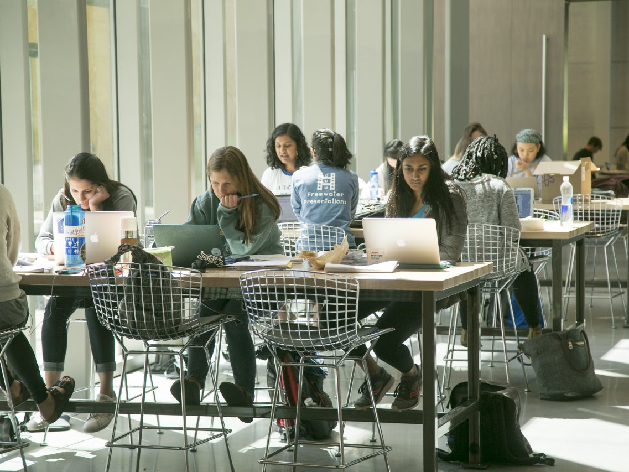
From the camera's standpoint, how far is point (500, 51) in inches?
952

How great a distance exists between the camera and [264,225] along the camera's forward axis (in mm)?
7919

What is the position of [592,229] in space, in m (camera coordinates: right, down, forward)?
(2.33, -0.05, 13.48)

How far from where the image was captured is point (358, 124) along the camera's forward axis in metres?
19.1

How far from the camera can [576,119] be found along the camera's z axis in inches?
1397

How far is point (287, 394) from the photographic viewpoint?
7.25 m

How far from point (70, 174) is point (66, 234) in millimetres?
817

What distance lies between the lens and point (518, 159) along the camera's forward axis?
15.9 metres

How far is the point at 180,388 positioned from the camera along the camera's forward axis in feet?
22.5

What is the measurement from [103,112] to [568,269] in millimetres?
4791

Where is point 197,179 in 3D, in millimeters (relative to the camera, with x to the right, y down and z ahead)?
(-942, -457, 12925)

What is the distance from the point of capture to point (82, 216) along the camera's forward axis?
24.2 ft

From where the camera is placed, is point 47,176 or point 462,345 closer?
point 47,176

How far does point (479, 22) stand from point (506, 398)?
17.9m

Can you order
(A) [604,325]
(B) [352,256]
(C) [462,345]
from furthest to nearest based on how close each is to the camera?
1. (A) [604,325]
2. (C) [462,345]
3. (B) [352,256]

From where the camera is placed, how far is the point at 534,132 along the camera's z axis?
14.4m

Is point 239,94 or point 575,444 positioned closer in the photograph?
point 575,444

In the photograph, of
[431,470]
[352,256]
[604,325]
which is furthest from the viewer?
[604,325]

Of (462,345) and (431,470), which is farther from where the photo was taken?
(462,345)

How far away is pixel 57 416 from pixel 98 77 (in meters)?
3.91

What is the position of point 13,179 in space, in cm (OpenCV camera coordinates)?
(-171, -32, 915)

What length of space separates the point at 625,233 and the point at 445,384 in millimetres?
17455

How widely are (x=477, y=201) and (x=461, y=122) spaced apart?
473 inches
